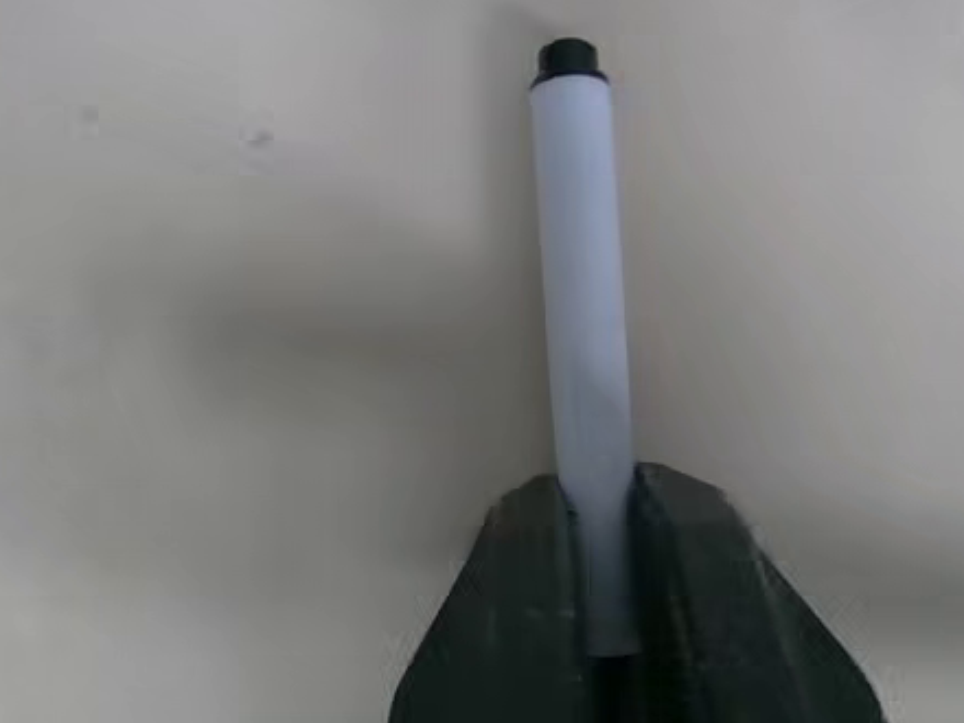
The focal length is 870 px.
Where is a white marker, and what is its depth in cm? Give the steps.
Pixel: (586, 356)
Endpoints: (569, 74), (610, 653)
Apparent size = √((610 − 569)² + (653 − 74)²) = 580 px
Actual size ≈ 6.1 cm
Depth = focal length × actual size / apparent size = 870 × 6.1 / 580 = 9.2 cm
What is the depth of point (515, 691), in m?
0.063
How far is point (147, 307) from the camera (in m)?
0.104
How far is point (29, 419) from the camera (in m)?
0.104
